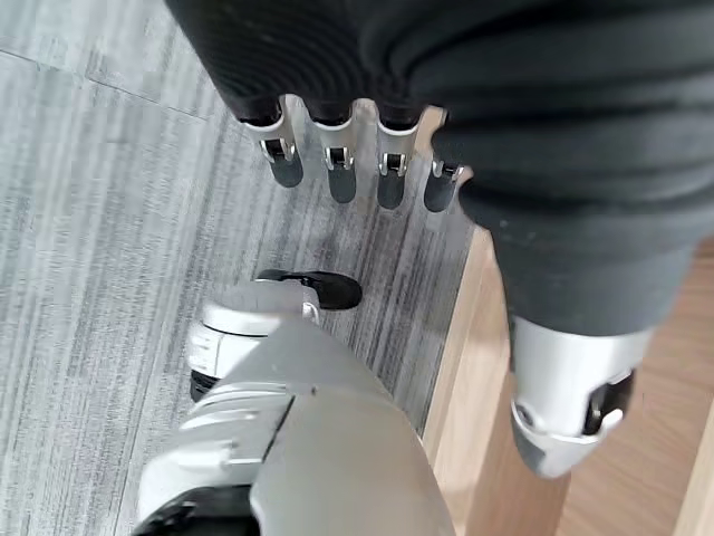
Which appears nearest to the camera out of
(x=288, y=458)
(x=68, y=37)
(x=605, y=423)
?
(x=605, y=423)

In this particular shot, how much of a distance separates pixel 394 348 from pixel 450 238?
0.791 ft

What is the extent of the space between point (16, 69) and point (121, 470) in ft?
2.02

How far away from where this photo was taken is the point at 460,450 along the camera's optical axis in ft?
2.21

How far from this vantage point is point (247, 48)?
0.07 meters

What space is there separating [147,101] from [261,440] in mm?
601

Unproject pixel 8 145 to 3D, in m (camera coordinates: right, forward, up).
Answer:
(-0.505, 0.489, 0.200)

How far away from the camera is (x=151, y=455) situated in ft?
1.88

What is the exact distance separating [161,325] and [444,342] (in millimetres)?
509

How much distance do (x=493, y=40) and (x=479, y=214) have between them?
0.03 m

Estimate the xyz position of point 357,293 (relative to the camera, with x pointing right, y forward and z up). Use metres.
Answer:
(-0.014, 0.629, -0.011)

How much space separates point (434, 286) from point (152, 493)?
60.9 cm

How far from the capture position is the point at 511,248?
0.06m

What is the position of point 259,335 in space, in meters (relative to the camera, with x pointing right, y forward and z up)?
(-0.088, 0.290, -0.040)

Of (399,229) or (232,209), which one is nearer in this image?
(232,209)

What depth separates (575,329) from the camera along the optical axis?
0.213ft

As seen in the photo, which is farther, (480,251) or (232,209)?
(480,251)

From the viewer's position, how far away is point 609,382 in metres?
0.07

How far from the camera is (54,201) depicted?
51.0 centimetres

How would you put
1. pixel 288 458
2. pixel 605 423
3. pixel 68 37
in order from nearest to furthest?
pixel 605 423, pixel 288 458, pixel 68 37

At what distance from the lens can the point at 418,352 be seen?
27.17 inches

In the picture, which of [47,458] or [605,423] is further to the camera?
[47,458]

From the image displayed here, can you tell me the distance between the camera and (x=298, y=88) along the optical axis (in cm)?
8.0
